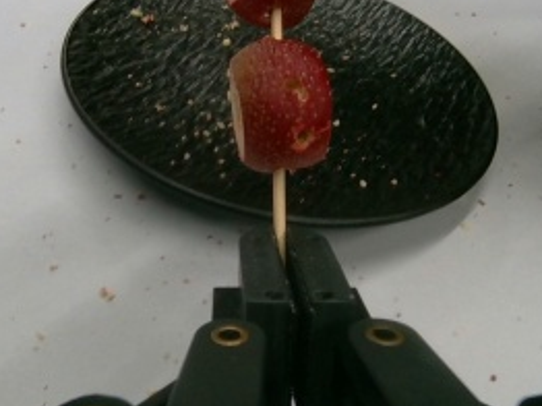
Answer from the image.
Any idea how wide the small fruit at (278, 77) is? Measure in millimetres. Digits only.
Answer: 21
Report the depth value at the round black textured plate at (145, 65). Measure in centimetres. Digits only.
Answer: 21.9
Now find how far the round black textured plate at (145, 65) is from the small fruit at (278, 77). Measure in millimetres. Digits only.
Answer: 146
